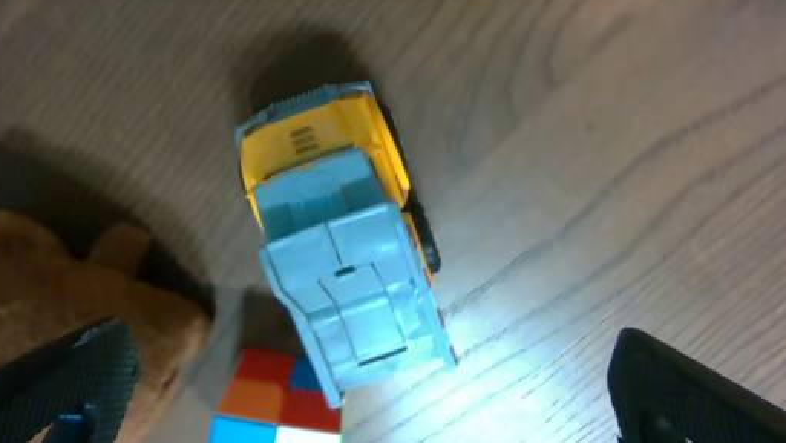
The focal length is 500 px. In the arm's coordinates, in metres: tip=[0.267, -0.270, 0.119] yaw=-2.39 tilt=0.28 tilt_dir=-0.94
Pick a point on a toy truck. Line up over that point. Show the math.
Toy truck: pixel (340, 246)
Spot straight below the gripper: (358, 266)
Offset right in the picture ≈ -0.005 m
Offset up in the picture ≈ 0.006 m
Picture right, in the arm's axes = (cos(yaw), sin(yaw)) = (cos(-2.39), sin(-2.39)) = (-0.731, -0.683)
Picture up, in the arm's axes = (-sin(yaw), cos(yaw)) = (0.683, -0.731)
Move = offset right × picture right + offset up × picture up = -0.005 × (-0.731, -0.683) + 0.006 × (0.683, -0.731) = (0.008, -0.001) m
New position = tip + move = (0.267, -0.270) + (0.008, -0.001) = (0.275, -0.271) m
Length of the move = √(0.008² + (-0.001)²) = 0.008 m
Lined up to begin with (within 0.02 m)? 0.008 < 0.02, so yes
